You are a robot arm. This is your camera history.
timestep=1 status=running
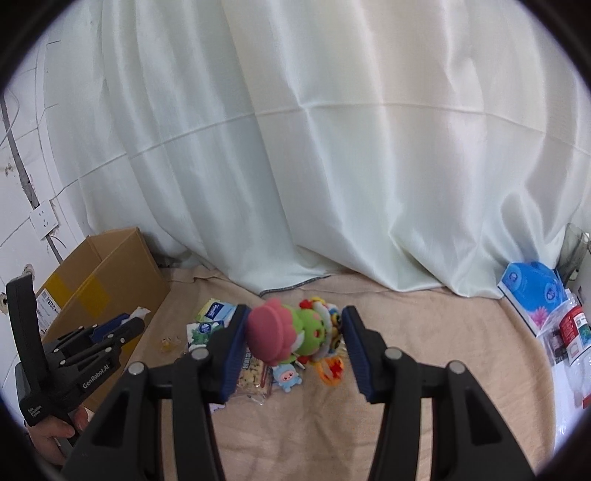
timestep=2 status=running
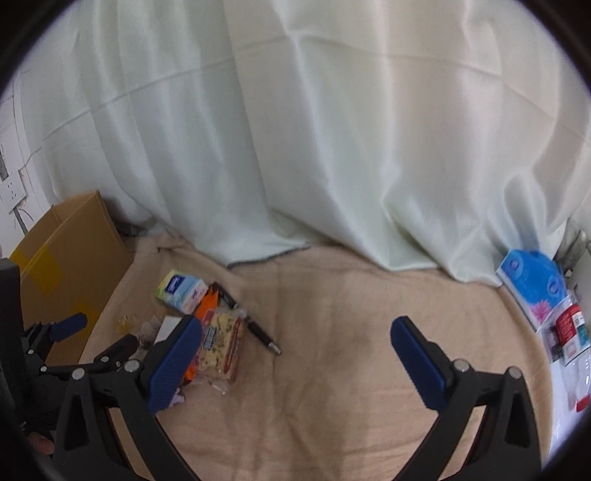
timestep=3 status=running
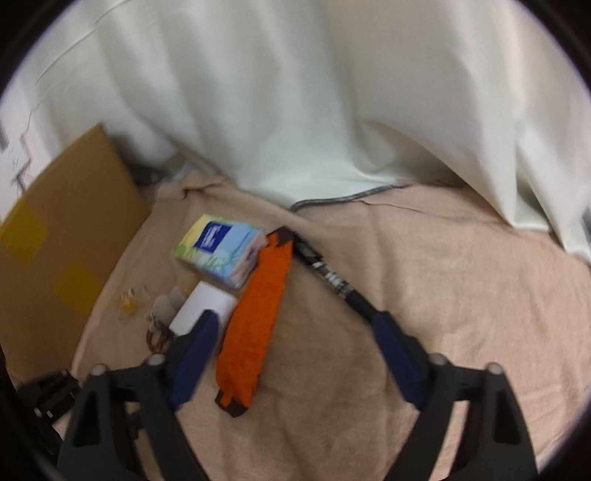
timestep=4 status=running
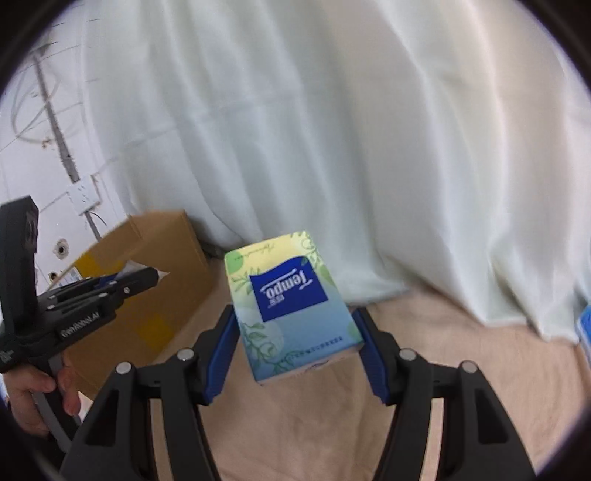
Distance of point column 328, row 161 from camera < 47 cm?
yep
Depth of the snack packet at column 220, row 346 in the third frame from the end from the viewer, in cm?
20.4 cm
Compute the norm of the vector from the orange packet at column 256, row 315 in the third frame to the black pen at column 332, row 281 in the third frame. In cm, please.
6.0 cm
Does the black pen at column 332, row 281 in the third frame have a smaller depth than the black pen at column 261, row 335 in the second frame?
yep
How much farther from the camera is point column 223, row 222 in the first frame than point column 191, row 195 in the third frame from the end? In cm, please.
6.5 cm
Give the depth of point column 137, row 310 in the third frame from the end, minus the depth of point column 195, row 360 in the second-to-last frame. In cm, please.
19.8 cm
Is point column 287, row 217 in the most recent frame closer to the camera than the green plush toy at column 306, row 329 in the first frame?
nope
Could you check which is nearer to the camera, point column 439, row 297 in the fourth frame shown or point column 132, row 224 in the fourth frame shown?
point column 439, row 297 in the fourth frame shown
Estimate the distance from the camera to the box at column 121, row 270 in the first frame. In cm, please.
31.3 cm
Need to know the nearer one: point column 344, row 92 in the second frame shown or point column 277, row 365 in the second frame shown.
point column 344, row 92 in the second frame shown
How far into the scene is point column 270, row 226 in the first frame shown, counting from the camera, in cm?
39.6 cm
